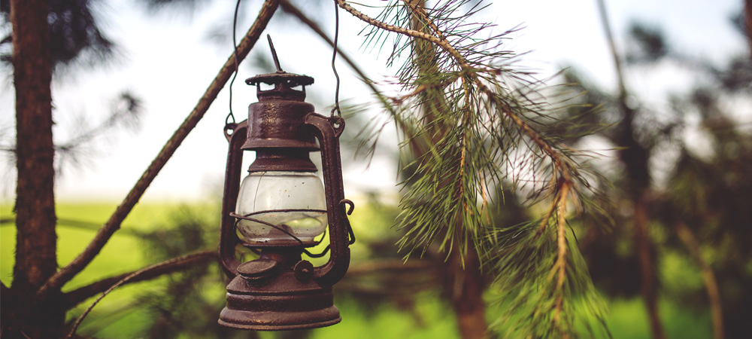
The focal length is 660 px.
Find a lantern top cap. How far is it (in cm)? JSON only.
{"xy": [280, 81], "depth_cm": 63.5}
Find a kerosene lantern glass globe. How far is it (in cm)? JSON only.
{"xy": [278, 201], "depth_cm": 62.5}
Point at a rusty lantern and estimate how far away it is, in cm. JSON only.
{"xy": [284, 210], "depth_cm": 61.8}
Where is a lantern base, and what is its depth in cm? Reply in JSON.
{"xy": [278, 304], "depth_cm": 59.5}
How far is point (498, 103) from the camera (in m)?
0.557
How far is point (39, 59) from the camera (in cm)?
75.4
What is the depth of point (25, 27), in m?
0.751
